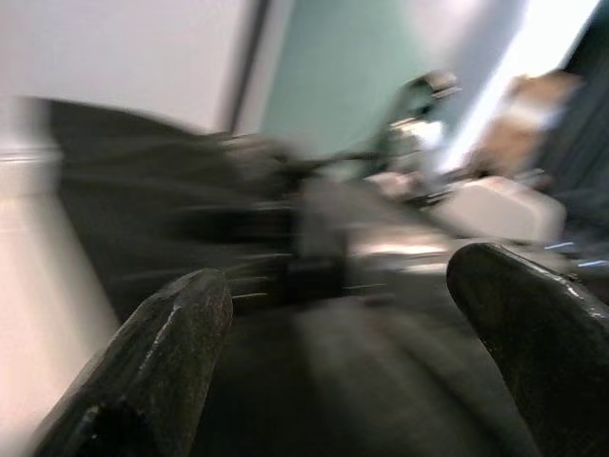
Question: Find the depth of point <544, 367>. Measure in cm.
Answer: Close to 6.8 centimetres.

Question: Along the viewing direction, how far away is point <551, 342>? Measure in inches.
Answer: 2.7 inches from the camera.

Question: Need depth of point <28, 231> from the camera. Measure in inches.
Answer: I'd estimate 10.9 inches.

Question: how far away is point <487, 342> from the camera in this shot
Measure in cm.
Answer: Depth: 8.8 centimetres.

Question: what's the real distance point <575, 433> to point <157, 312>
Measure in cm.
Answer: Close to 7.3 centimetres.

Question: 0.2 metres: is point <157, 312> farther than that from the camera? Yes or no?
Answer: No

